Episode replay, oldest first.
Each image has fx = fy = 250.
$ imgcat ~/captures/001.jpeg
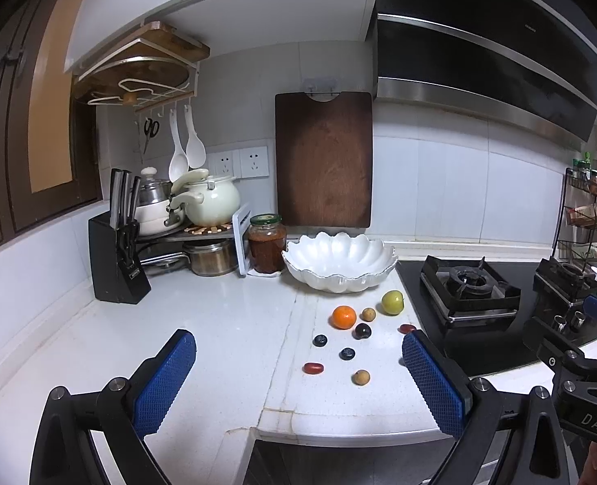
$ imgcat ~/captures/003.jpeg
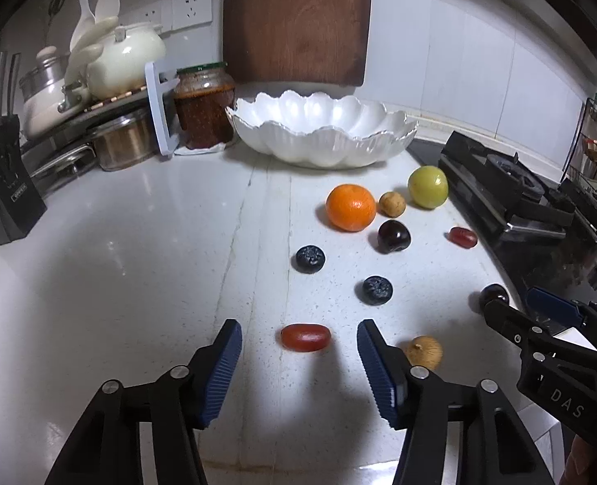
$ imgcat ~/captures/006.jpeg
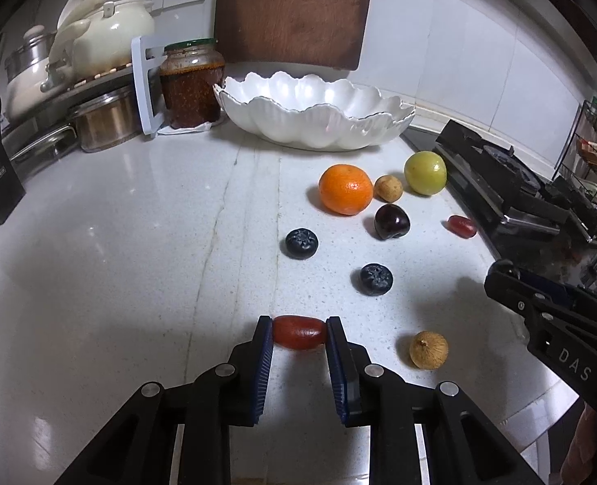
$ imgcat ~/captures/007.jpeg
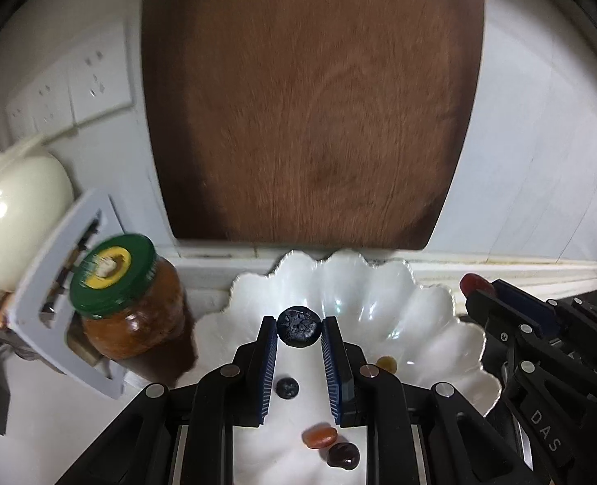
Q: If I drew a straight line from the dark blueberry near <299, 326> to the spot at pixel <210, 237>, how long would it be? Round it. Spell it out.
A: Sixteen centimetres
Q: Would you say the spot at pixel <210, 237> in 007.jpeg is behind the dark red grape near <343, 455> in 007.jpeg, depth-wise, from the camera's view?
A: Yes
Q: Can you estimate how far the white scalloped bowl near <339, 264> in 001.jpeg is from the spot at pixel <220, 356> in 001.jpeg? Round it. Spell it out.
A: Forty-two centimetres
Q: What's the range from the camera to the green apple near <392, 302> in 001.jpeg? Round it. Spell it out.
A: Forty-five centimetres
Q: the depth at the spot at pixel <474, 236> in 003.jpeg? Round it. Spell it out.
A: Twenty-one centimetres
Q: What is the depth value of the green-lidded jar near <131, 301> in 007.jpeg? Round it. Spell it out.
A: Fourteen centimetres
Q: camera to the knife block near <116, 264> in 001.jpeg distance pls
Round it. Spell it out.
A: Forty-eight centimetres
